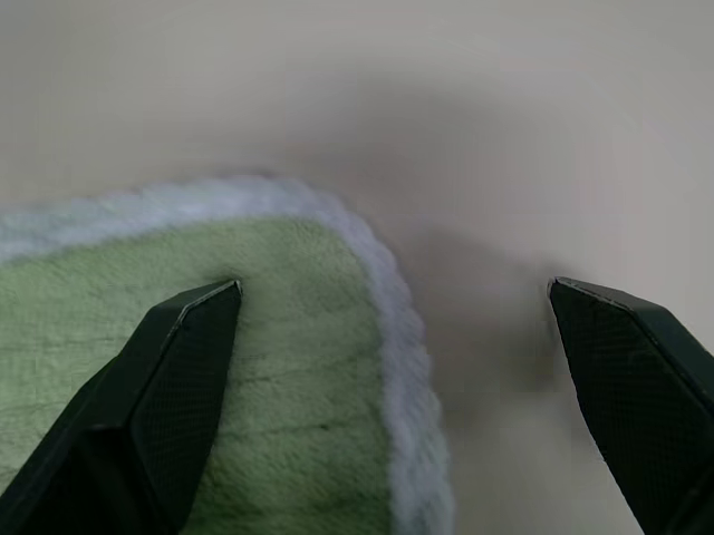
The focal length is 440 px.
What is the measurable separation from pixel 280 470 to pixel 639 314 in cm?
6.9

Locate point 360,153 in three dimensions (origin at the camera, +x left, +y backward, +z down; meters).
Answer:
(-0.002, -0.110, -0.029)

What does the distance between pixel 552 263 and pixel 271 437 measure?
0.07 meters

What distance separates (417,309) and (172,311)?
5.1cm

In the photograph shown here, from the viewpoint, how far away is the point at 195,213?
102 mm

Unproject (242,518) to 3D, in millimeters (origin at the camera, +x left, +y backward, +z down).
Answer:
(21, -82, 48)

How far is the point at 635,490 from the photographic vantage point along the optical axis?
69 millimetres

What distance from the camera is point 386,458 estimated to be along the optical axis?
0.274 feet

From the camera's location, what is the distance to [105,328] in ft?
0.31

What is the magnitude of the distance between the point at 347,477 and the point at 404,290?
40 millimetres

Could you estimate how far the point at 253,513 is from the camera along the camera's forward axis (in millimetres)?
82

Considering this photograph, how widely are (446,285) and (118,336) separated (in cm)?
7.2

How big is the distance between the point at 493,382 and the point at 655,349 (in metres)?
0.03

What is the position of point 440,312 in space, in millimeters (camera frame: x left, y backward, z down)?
(-19, -97, 10)

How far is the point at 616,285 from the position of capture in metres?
0.10

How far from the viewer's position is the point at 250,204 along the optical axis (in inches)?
4.02

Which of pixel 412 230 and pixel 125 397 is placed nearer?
pixel 125 397

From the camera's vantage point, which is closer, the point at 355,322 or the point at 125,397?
the point at 125,397

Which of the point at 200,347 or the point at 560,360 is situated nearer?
the point at 200,347

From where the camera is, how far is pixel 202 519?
3.20 inches

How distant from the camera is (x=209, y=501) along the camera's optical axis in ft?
0.27
